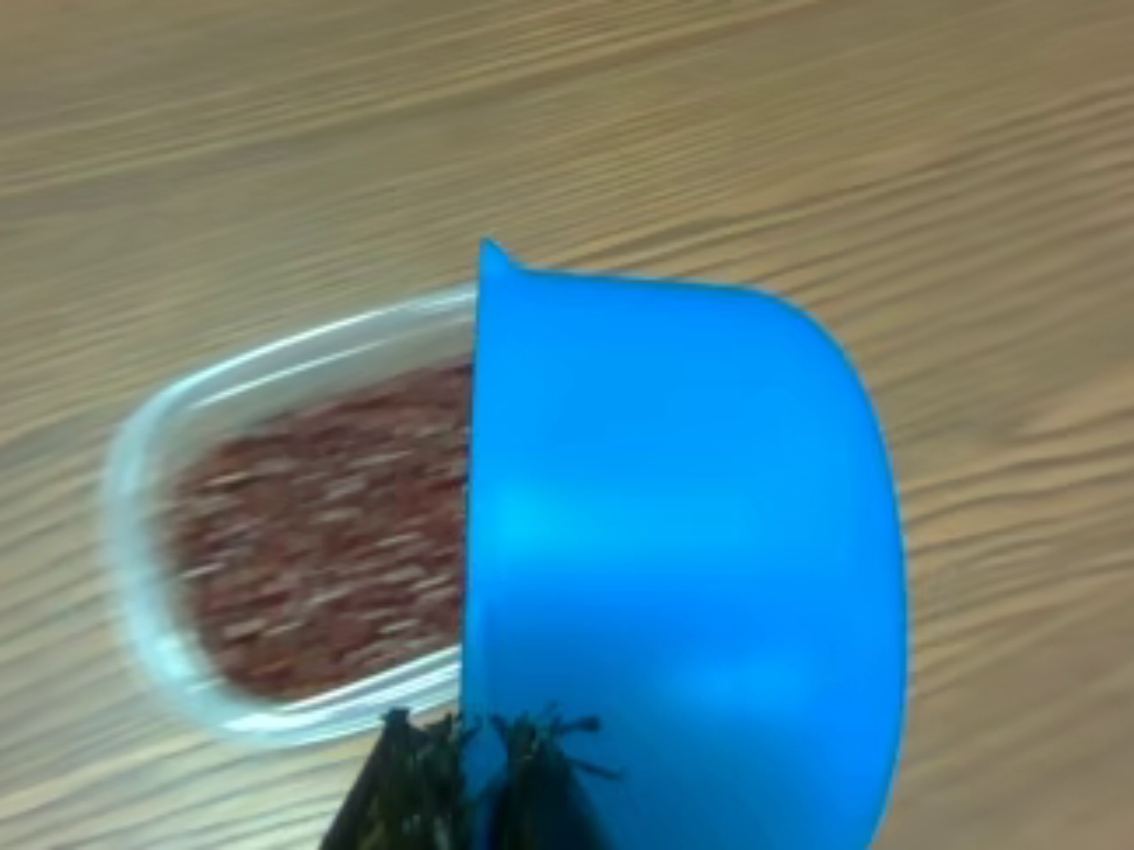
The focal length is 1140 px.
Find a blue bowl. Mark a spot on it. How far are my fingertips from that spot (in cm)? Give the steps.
Where the fingertips would meet: pixel (495, 792), depth ≈ 9.5 cm
Blue bowl: pixel (684, 491), depth ≈ 9.8 cm
Forward = object depth - fingertip depth = 9.8 - 9.5 = 0.3 cm
Right of the fingertips ≈ 1.6 cm
Down from the fingertips ≈ -2.5 cm
Total distance = sqrt(forward^2 + right^2 + down^2) = sqrt(0.3^2 + 1.6^2 + (-2.5)^2) = 3.0 cm
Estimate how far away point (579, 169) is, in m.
0.47
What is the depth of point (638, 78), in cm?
48.5
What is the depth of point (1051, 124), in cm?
49.6
